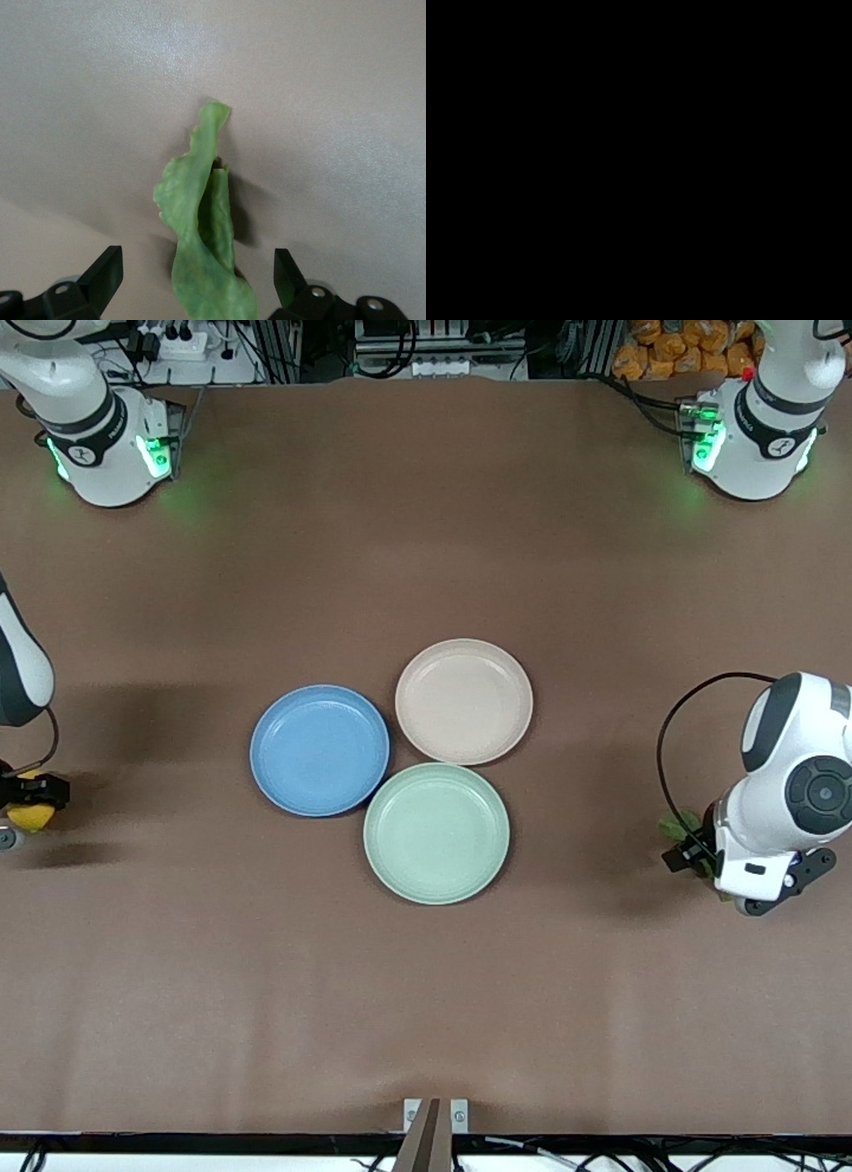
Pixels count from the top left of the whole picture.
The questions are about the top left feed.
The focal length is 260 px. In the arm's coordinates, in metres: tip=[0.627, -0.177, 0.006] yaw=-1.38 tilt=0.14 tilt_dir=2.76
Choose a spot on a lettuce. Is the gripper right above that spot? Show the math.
Lettuce: at (203, 247)
Going straight down, the gripper lands at: (198, 260)
Error right in the image ≈ 0.007 m
Error up in the image ≈ 0.024 m
Image right, in the arm's axes = (cos(yaw), sin(yaw)) = (cos(-1.38), sin(-1.38)) = (0.190, -0.982)
Image up, in the arm's axes = (-sin(yaw), cos(yaw)) = (0.982, 0.190)
Move = error right × image right + error up × image up = 0.007 × (0.190, -0.982) + 0.024 × (0.982, 0.190) = (0.025, -0.002) m
Goal = tip + move = (0.627, -0.177) + (0.025, -0.002) = (0.652, -0.179) m
Length of the move = √(0.025² + (-0.002)²) = 0.025 m
Lined up (within 0.02 m)? 0.025 ≥ 0.02, so no
